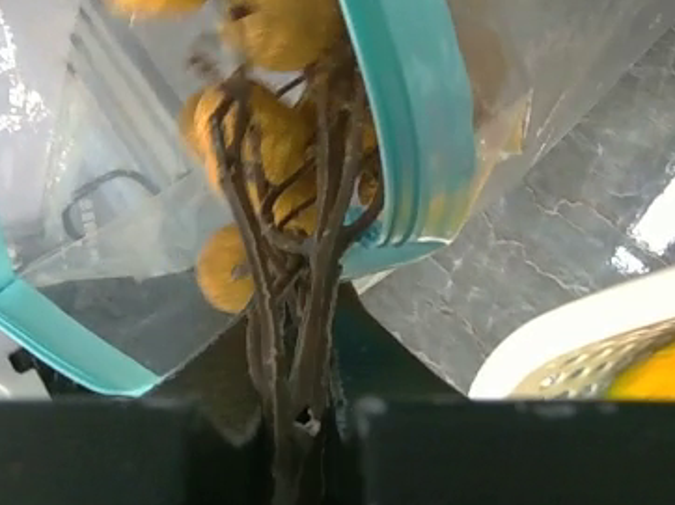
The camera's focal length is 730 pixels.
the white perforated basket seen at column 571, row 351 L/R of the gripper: Right
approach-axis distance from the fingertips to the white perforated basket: 0.4 in
